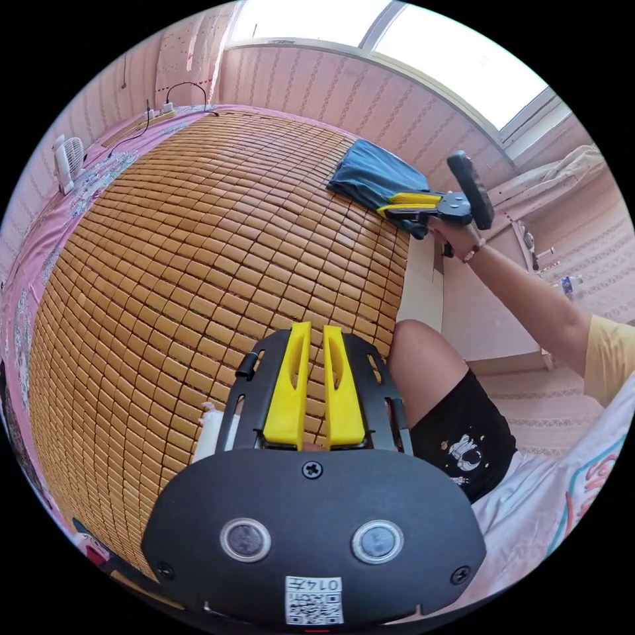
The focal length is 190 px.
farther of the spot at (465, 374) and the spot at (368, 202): spot at (368, 202)
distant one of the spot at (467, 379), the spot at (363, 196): spot at (363, 196)
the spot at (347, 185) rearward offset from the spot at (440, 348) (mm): 76
